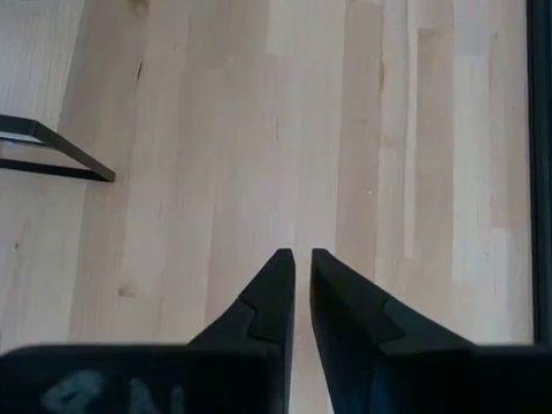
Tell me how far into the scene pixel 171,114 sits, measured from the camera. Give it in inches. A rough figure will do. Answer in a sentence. It's 17 inches away.
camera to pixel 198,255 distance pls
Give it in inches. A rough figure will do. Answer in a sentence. I'd estimate 16 inches.
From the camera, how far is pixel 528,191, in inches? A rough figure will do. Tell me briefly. About 18 inches from the camera.
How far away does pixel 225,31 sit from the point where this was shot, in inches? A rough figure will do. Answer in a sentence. It's 17 inches away.
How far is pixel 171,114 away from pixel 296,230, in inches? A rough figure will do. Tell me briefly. Roughly 8 inches in a straight line.
